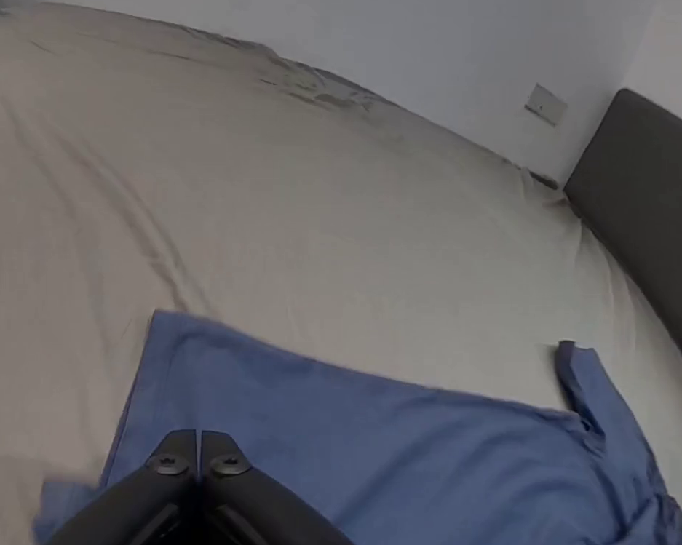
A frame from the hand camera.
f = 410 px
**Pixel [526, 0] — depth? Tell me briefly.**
The depth of pixel [526, 0] is 112.8 centimeters.

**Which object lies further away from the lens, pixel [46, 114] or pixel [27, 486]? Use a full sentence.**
In terms of distance to the camera, between pixel [46, 114] and pixel [27, 486] the larger belongs to pixel [46, 114].

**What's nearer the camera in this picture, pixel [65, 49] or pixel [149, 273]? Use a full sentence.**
Between pixel [149, 273] and pixel [65, 49], the nearer to the camera turns out to be pixel [149, 273].

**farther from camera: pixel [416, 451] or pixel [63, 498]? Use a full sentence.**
Measured from the camera, the farther of pixel [416, 451] and pixel [63, 498] is pixel [416, 451].

